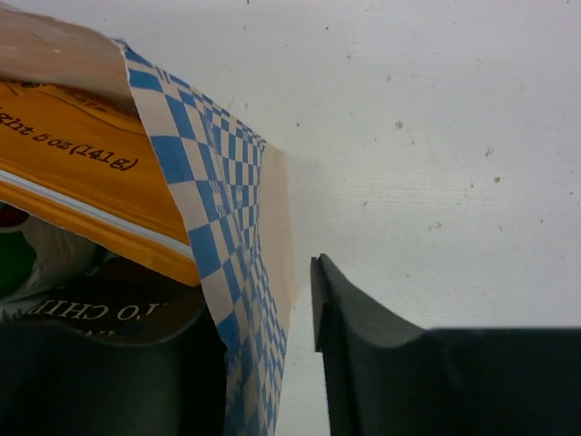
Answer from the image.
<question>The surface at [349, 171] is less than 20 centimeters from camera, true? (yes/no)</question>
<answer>No</answer>
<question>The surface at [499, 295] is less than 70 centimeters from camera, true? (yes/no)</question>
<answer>Yes</answer>
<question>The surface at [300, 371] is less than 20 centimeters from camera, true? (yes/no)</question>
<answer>No</answer>
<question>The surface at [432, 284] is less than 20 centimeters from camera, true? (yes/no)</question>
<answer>No</answer>
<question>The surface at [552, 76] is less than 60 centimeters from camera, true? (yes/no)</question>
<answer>Yes</answer>
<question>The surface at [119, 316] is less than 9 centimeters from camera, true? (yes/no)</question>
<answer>No</answer>
